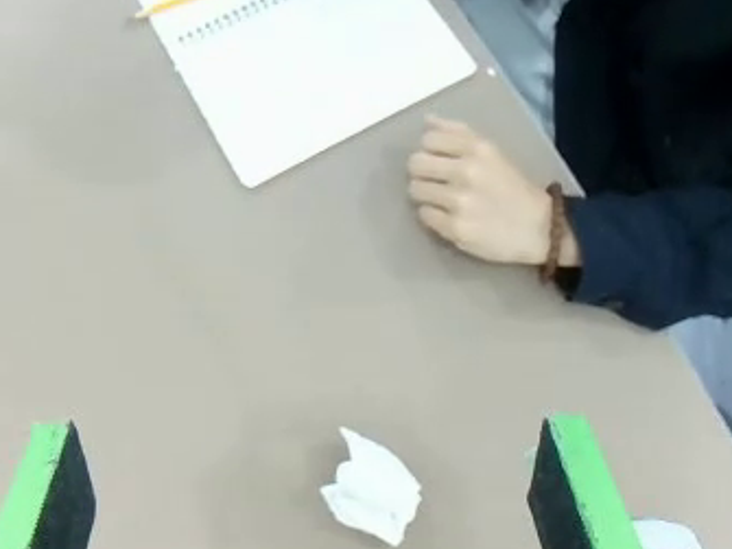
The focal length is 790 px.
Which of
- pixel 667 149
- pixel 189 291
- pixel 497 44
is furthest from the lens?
pixel 497 44

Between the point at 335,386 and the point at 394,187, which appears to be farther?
the point at 394,187

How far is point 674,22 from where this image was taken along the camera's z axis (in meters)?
0.586

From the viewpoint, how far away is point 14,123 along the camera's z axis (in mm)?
593

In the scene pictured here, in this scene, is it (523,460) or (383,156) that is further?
(383,156)

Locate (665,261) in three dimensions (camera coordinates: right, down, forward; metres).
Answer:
(0.209, -0.008, 0.529)

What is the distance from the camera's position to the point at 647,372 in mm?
561

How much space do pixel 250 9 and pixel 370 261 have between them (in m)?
0.236

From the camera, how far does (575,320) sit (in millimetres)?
570

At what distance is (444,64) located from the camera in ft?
2.040

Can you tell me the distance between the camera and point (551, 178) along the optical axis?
60.1 cm

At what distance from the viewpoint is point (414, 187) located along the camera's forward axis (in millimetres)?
555

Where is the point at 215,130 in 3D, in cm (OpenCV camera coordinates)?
(-11.6, -11.0, 59.6)

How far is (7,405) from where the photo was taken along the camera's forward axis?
0.532 m

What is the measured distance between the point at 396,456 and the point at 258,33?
347mm

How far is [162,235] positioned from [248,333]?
98mm

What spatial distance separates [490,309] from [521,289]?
1.10 inches

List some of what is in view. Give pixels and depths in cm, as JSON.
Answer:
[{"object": "paper ball", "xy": [374, 482], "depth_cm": 52.7}, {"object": "notebook", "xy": [296, 25], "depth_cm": 62.4}]
